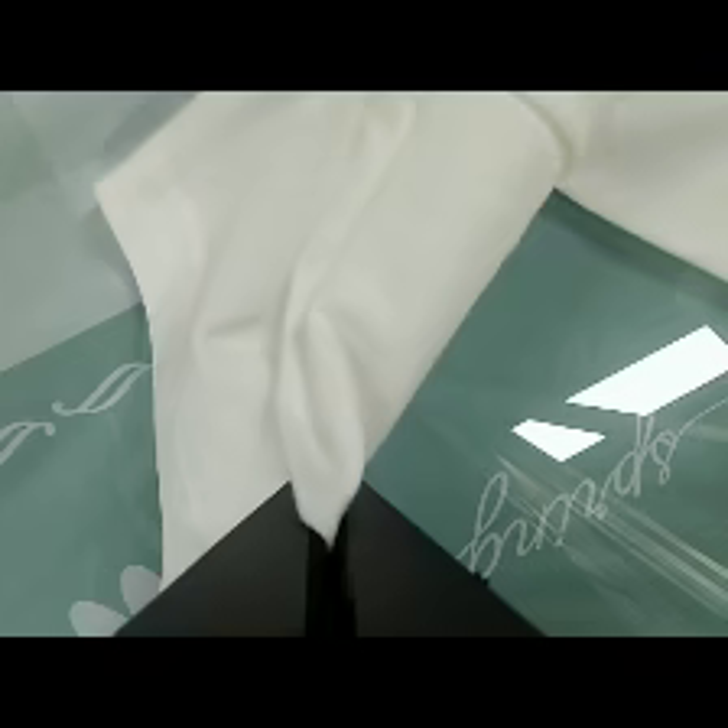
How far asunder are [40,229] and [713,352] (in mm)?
230

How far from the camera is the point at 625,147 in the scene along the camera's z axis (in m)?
0.230

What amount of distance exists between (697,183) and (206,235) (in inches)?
5.96

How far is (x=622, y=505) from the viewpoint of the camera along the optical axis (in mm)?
289

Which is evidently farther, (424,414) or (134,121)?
(424,414)

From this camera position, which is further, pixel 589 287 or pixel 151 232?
pixel 589 287

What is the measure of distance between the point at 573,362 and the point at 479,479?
0.167 feet

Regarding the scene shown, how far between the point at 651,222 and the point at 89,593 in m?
0.207

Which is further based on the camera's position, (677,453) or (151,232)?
(677,453)

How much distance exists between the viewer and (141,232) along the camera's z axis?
0.199 metres

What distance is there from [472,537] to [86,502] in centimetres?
13.0

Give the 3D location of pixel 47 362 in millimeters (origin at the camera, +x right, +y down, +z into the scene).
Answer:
(-79, -4, 211)

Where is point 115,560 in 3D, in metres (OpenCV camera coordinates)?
(-0.067, 0.055, 0.232)

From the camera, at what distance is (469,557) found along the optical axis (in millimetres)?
274

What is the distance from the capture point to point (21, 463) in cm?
21.6

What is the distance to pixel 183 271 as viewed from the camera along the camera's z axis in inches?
7.69

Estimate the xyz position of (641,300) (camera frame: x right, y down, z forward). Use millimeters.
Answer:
(104, -26, 267)

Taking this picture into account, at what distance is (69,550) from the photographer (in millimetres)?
227

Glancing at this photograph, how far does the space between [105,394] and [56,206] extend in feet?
0.172

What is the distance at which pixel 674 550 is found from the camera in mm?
304

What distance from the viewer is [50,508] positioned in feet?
0.728
